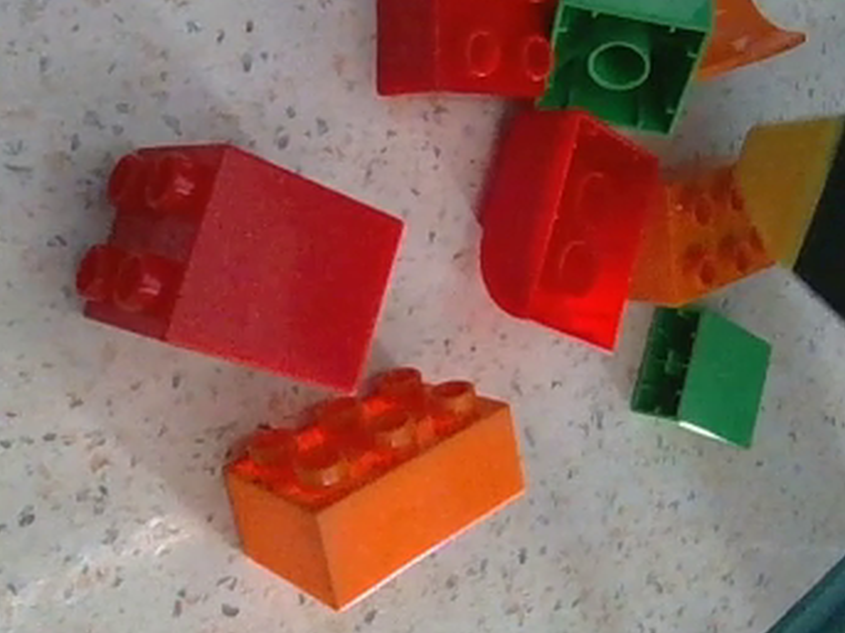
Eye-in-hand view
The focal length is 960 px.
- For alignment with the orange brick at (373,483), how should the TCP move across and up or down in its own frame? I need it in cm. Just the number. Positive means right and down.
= (-0.6, 4.4)
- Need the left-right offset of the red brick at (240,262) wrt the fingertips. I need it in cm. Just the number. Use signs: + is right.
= -2.6
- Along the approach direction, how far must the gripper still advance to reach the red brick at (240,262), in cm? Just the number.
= 6.1
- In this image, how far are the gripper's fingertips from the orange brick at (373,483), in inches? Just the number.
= 2.9
